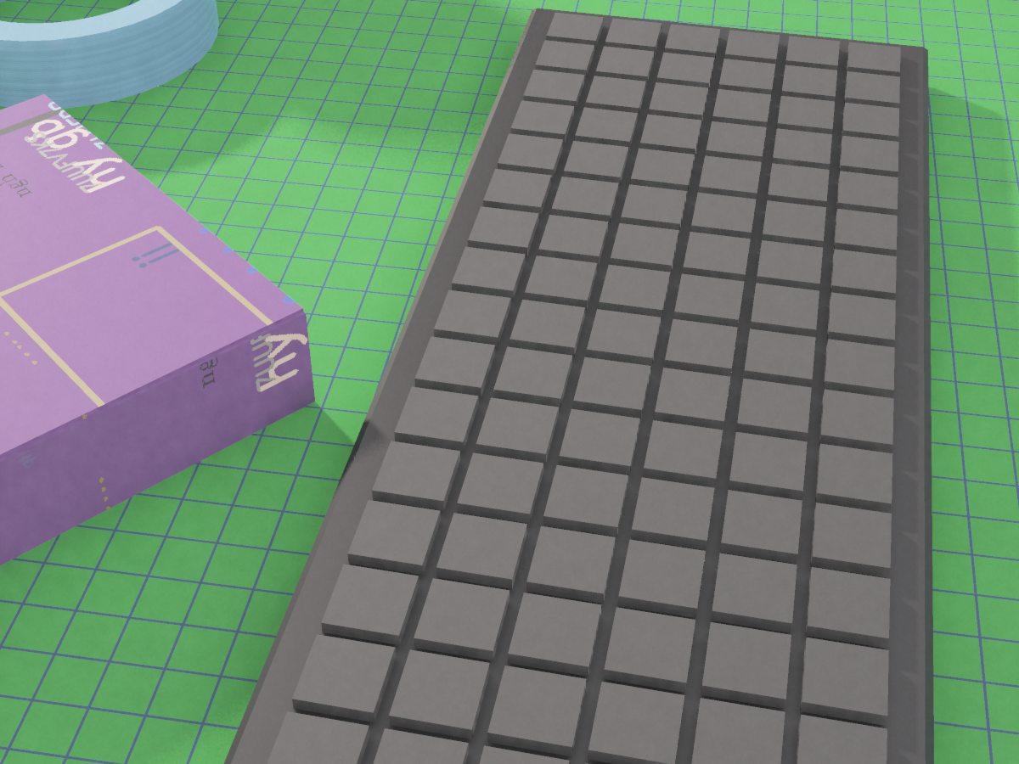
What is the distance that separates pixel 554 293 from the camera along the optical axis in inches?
15.13

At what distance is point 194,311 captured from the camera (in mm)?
359

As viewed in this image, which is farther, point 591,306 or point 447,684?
point 591,306

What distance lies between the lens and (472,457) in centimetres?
33.9

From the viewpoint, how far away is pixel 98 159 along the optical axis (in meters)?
0.408

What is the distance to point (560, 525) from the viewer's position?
1.071ft

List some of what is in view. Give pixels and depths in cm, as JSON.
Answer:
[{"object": "keyboard", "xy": [644, 429], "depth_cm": 35.1}]

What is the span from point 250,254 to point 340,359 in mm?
54

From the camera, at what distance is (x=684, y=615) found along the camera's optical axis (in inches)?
12.14

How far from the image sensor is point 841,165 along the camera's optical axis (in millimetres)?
430

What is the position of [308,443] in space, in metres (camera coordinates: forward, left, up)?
(0.367, 0.048, -0.015)

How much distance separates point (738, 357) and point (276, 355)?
11.1 cm

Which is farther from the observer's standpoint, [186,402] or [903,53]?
[903,53]

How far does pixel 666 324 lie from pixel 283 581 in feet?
0.379

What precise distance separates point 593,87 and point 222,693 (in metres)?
0.231

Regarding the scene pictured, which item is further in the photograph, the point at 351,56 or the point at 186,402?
the point at 351,56

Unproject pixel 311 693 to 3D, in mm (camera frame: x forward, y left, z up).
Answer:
(290, 38, -59)

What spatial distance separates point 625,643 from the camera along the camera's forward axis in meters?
0.299
